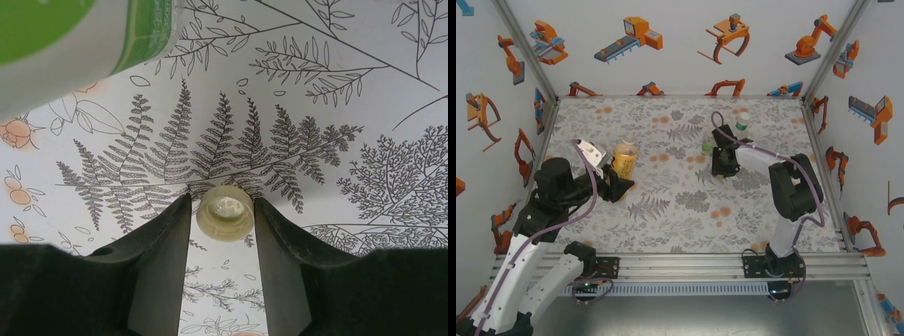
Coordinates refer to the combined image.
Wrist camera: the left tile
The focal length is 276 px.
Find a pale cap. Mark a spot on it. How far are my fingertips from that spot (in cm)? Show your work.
Where the fingertips would meet: at (221, 202), depth ≈ 14.9 cm
Pale cap: at (224, 213), depth ≈ 15.3 cm
Ahead = object depth − fingertip depth = 15.3 − 14.9 = 0.4 cm
Right of the fingertips ≈ 0.1 cm
Down from the fingertips ≈ 0.7 cm
Distance = √(ahead² + right² + down²) = √(0.4² + 0.1² + 0.7²) = 0.8 cm
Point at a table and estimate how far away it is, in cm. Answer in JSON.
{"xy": [363, 106], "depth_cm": 12.0}
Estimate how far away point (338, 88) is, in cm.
11.7
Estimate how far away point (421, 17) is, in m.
0.102
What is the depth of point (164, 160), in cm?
14.3
